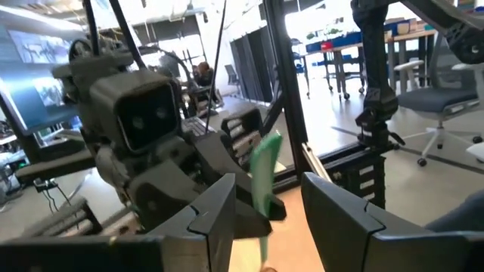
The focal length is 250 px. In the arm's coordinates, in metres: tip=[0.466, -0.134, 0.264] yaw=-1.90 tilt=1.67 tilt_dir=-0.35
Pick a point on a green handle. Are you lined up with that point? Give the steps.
Green handle: pixel (264, 177)
Going straight down, the gripper lands at: (266, 181)
Error right in the picture ≈ -0.001 m
Error up in the picture ≈ 0.001 m
Picture right, in the arm's axes = (cos(yaw), sin(yaw)) = (cos(-1.90), sin(-1.90)) = (-0.323, -0.946)
Picture up, in the arm's axes = (-sin(yaw), cos(yaw)) = (0.946, -0.323)
Move = error right × picture right + error up × picture up = -0.001 × (-0.323, -0.946) + 0.001 × (0.946, -0.323) = (0.001, 0.001) m
Goal = tip + move = (0.466, -0.134) + (0.001, 0.001) = (0.467, -0.133) m
Length of the move = √(0.001² + 0.001²) = 0.001 m
Lined up (within 0.02 m)? 0.001 < 0.02, so yes
